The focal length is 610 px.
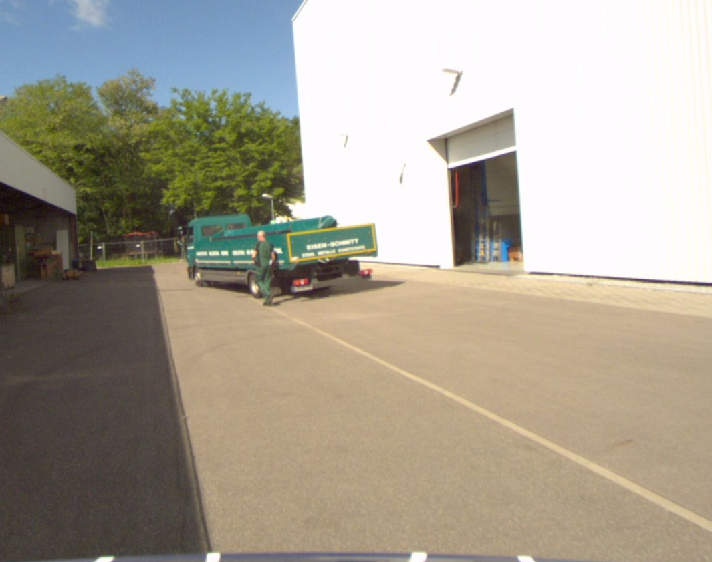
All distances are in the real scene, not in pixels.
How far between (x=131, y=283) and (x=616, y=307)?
19.3 m

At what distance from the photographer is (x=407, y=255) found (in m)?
23.9

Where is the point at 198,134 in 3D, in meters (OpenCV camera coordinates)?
(-14.18, -12.90, 51.37)

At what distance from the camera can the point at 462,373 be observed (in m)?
7.64

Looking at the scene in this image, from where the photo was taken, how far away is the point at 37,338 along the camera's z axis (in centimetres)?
1033

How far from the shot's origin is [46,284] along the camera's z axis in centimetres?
2557

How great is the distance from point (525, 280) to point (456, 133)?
6.53 m

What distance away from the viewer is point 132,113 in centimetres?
5515

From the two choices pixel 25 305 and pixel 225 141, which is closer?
pixel 25 305

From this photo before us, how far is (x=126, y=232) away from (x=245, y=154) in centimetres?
1712

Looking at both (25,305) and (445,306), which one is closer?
(445,306)

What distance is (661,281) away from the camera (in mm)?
13147

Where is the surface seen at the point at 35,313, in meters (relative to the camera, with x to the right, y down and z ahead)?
(-8.30, 0.89, 14.27)

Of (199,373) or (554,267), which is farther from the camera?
(554,267)

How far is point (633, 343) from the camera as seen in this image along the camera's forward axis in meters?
8.93

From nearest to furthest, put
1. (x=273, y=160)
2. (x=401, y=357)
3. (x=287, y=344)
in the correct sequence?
(x=401, y=357), (x=287, y=344), (x=273, y=160)

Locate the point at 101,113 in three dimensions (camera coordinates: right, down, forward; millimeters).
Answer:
(-25906, -16867, 56431)

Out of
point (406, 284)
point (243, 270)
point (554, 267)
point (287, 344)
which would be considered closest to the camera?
point (287, 344)

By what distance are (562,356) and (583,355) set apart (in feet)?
0.78

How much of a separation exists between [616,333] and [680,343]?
1.00 meters

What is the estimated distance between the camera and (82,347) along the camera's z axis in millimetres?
9410

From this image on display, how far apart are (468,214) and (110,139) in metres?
33.9

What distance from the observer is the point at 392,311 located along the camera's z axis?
43.0ft
